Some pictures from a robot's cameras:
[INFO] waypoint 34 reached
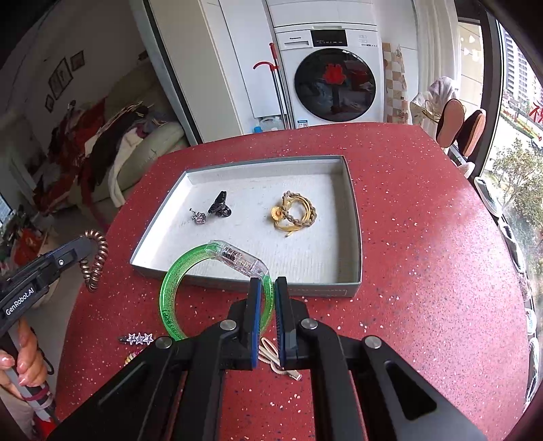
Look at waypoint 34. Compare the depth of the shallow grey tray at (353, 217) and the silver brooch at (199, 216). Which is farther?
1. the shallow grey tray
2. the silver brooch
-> 2
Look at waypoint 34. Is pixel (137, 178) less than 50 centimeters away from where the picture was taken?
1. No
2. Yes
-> 1
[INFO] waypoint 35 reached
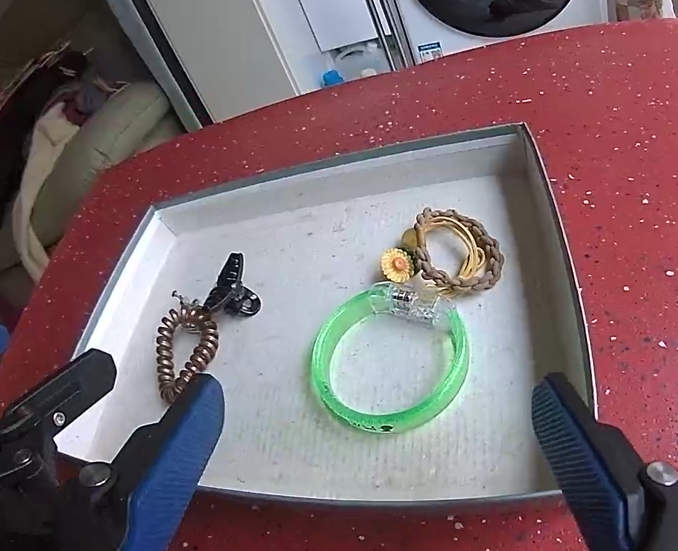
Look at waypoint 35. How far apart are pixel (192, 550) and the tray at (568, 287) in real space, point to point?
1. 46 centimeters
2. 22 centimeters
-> 2
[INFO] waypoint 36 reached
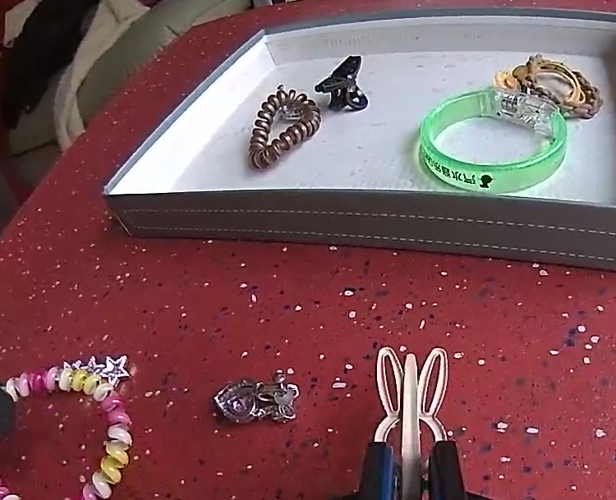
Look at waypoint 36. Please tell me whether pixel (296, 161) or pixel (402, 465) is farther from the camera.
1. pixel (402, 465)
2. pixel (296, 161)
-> 2
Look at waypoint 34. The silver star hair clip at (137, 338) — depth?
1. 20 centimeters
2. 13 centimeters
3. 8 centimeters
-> 1
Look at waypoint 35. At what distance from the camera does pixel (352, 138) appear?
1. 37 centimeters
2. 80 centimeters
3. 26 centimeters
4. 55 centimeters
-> 1
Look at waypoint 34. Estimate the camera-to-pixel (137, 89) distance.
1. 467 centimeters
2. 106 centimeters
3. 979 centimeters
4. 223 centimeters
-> 2
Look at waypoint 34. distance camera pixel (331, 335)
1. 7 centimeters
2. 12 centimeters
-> 1
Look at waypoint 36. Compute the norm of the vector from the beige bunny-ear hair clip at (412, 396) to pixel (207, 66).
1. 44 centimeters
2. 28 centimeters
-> 1
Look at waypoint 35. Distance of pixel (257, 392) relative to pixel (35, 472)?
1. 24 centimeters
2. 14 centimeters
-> 2
